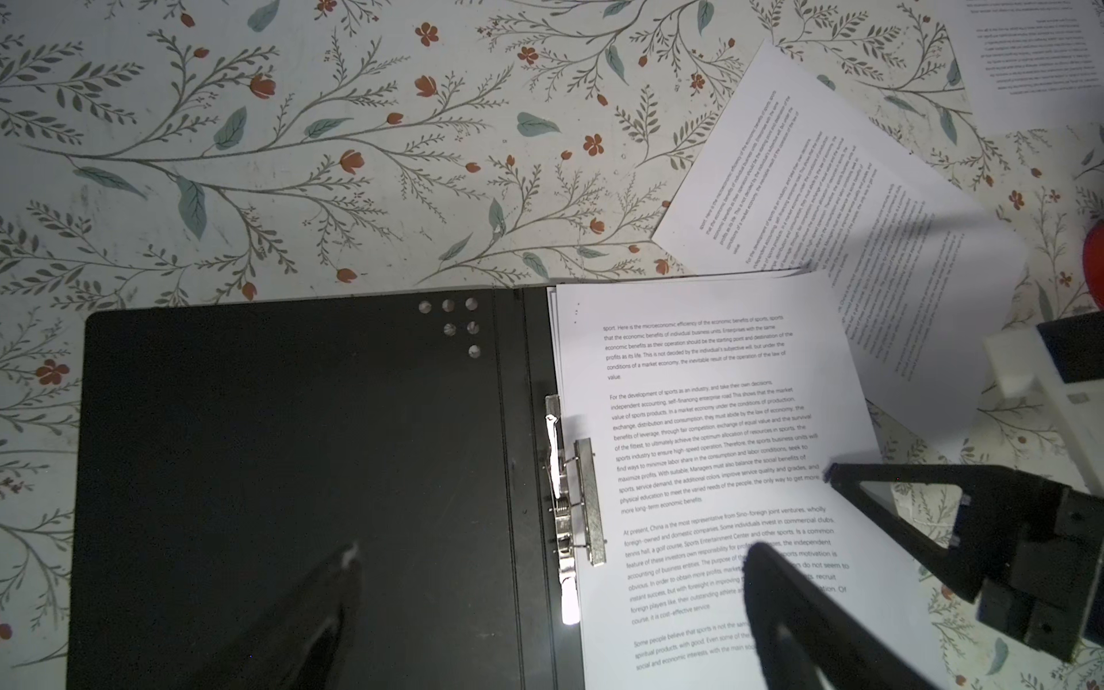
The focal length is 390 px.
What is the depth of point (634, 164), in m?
0.30
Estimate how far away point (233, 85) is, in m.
0.26
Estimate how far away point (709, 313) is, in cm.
28.7
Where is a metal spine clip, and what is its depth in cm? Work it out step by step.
Location: (577, 501)
Opposite edges: (551, 510), (598, 506)
Size in the image = sqrt((598 - 551)^2 + (510 - 506)^2) = 47 px
Actual size: about 3.1 cm
Distance = focal length * actual size / size in the image = 390 * 3.1 / 47 = 25.7 cm
